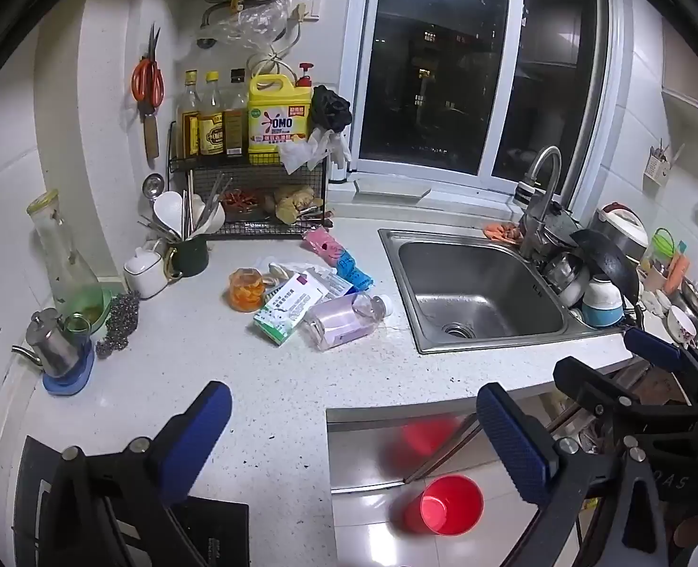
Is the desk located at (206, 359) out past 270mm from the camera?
Yes.
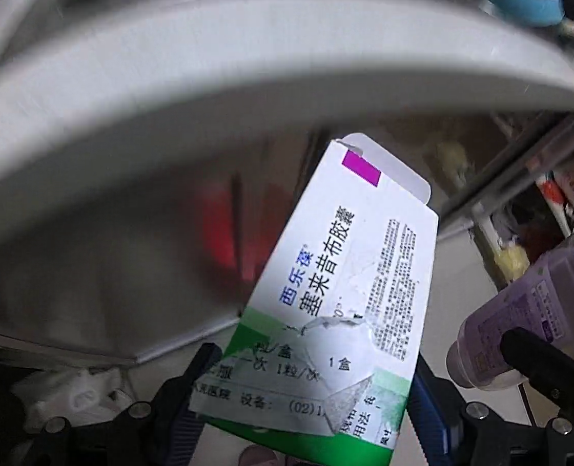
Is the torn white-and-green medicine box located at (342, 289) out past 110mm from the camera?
No.
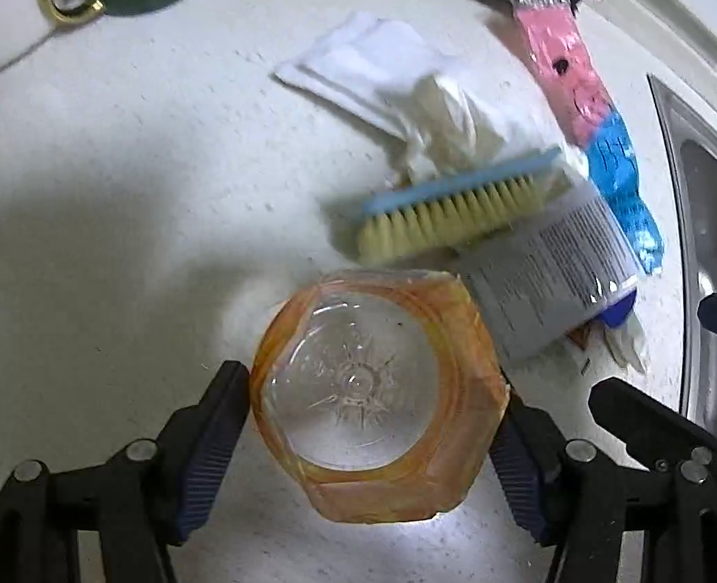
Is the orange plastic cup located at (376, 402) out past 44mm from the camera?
Yes.
